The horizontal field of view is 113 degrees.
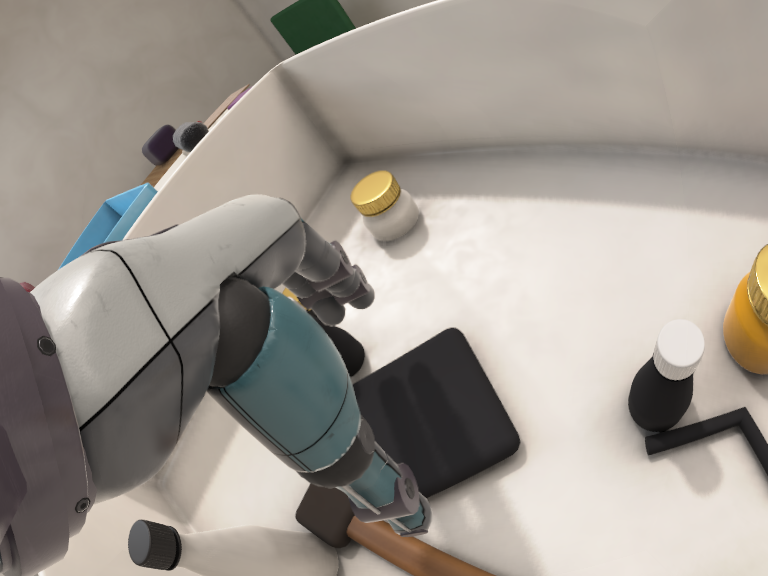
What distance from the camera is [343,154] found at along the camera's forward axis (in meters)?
0.536

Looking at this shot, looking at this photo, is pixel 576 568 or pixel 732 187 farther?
pixel 732 187

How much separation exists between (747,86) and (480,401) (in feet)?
1.107

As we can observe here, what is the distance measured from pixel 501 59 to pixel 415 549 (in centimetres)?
39.7

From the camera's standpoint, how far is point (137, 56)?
2.062 m

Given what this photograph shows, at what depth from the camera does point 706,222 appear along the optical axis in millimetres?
234

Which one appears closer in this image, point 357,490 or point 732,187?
point 357,490

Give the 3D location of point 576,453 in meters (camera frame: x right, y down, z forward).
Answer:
(0.120, 0.103, 0.207)

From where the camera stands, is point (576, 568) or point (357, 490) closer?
point (357, 490)

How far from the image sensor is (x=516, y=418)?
0.241 metres

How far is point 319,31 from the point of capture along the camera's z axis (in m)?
2.168

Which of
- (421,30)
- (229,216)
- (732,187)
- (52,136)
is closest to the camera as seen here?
(229,216)

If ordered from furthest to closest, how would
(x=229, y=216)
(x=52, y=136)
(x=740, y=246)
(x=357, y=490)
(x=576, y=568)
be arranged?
1. (x=52, y=136)
2. (x=740, y=246)
3. (x=576, y=568)
4. (x=357, y=490)
5. (x=229, y=216)

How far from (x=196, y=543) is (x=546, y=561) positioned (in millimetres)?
200

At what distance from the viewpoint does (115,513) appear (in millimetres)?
246

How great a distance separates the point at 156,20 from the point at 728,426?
3.433 metres

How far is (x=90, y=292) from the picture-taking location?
0.198ft

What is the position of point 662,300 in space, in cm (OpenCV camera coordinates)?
(19.9, 0.9, 22.7)

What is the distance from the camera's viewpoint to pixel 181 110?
2.445 metres

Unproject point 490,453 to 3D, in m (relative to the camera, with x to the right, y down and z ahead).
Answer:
(0.066, 0.102, 0.218)

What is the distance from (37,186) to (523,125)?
278.3 centimetres

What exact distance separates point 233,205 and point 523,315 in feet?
0.749

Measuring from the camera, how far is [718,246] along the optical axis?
0.720 ft
